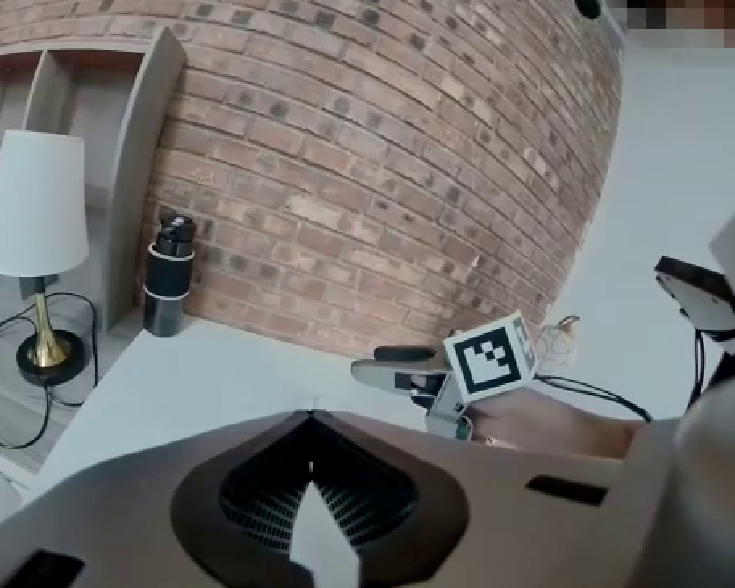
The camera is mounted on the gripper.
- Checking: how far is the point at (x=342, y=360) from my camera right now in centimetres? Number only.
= 68.3
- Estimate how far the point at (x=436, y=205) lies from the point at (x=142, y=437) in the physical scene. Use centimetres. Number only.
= 75.0
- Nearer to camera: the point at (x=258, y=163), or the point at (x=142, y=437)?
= point at (x=142, y=437)
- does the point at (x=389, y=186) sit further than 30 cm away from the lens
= yes
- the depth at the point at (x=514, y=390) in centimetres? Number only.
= 22.5
